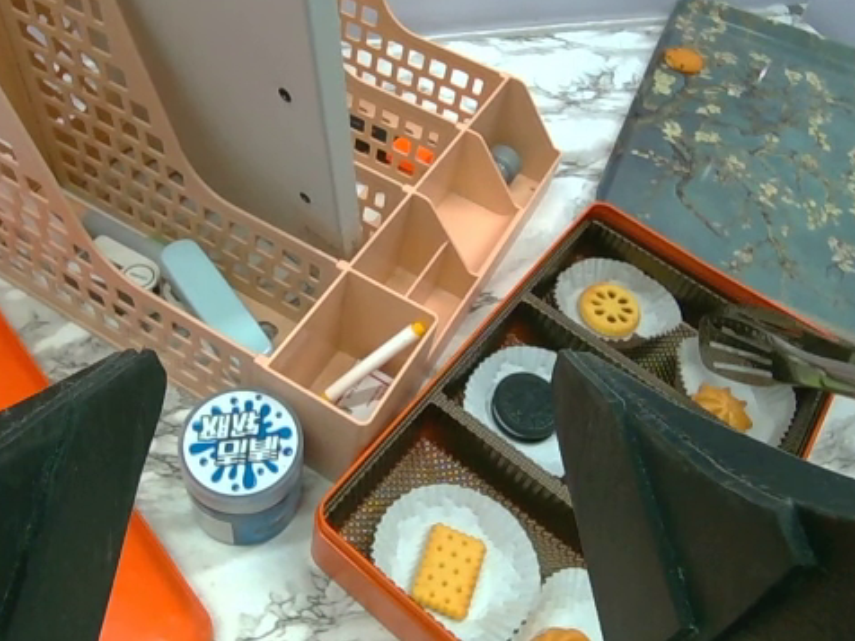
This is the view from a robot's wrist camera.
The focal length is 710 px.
If the orange cookie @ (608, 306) were pushed a little toward the left edge of the frame, would it get farther from the centre?
A) yes
B) no
Answer:
B
After exchanging the two side halves of this picture, would the left half contain the orange cookie?
A) no
B) yes
Answer:
B
